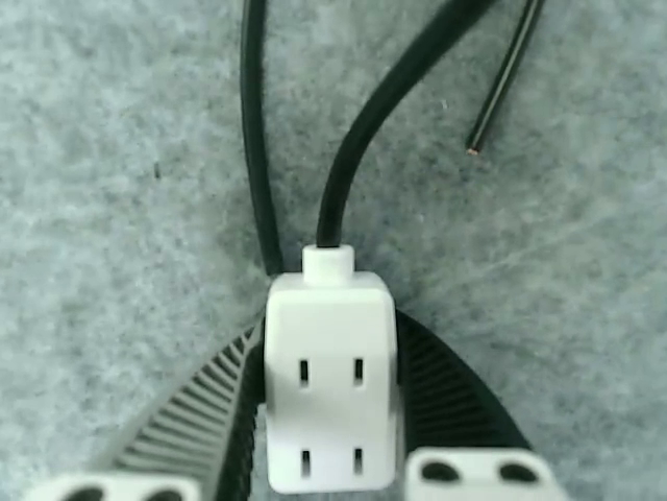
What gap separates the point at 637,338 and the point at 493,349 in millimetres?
41

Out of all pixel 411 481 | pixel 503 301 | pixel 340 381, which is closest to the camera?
pixel 411 481

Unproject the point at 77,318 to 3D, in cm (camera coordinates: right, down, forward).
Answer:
(-6.2, 1.7, 11.5)

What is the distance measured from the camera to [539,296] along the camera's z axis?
12.4 centimetres

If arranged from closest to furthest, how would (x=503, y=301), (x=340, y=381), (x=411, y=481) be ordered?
(x=411, y=481) < (x=340, y=381) < (x=503, y=301)

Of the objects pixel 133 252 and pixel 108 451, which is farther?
pixel 133 252

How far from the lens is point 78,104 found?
0.333 feet

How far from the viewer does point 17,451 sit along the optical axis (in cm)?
12.4

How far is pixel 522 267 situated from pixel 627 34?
0.191 feet

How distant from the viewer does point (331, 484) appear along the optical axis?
0.339ft

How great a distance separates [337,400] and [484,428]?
1.22 inches

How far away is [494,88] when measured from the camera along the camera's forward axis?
107 millimetres

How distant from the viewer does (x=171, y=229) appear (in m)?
0.111

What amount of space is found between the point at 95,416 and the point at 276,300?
0.212 ft

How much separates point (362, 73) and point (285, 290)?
0.051 meters

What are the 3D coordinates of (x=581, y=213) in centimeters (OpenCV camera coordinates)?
(6.2, -0.9, 11.8)

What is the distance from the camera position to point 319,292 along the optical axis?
9.9 cm

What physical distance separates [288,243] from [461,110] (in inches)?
2.00

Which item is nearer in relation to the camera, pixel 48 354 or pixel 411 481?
pixel 411 481

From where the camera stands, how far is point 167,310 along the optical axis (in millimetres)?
116

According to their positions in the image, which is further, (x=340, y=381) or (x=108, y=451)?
(x=340, y=381)

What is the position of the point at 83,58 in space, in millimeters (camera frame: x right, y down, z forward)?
(-52, -40, 99)

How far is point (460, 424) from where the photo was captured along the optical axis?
0.084 meters
